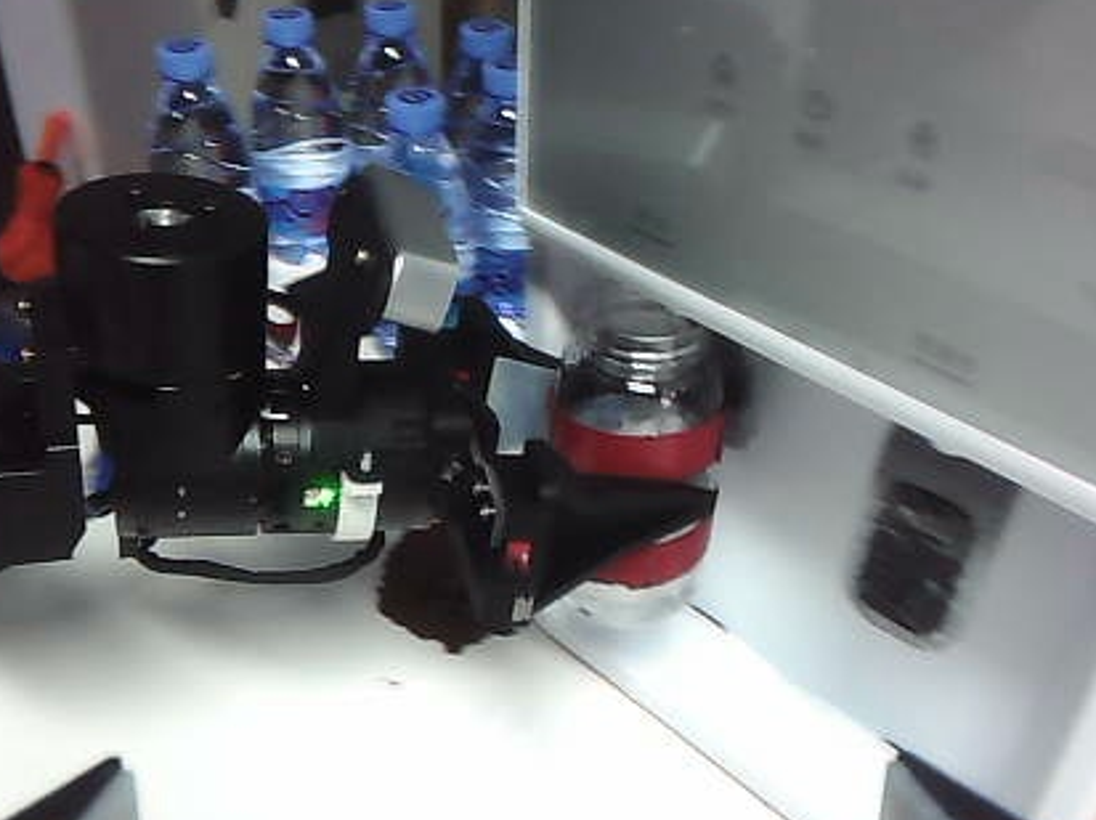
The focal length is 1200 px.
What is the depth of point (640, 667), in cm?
54.1
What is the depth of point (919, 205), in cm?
31.6
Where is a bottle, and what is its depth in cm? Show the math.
Position in the image: (301, 160)
Endpoints: (299, 9), (299, 264)
Size in the image = 264 - 9 = 255 px
Actual size ≈ 16.8 cm
Distance from the camera = focal length × actual size / size in the image = 1200 × 16.8 / 255 = 79.1 cm
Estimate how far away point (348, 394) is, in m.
0.392
